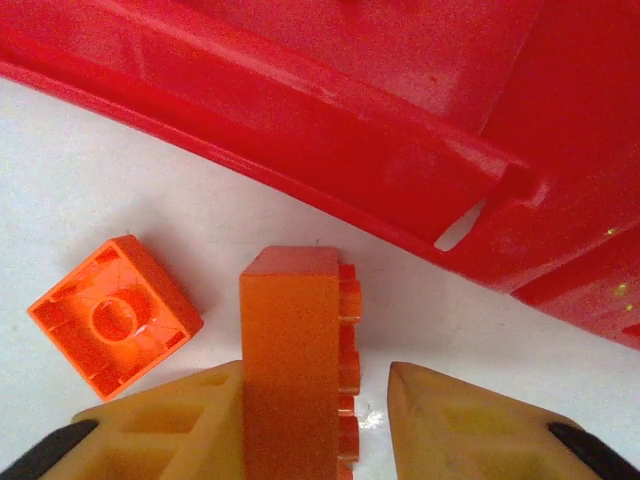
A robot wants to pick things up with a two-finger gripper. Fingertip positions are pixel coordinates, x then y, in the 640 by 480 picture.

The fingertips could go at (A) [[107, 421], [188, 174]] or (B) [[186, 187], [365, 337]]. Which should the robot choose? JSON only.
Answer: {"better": "A", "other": "misses"}

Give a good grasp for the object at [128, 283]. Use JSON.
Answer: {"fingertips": [[43, 376], [238, 228]]}

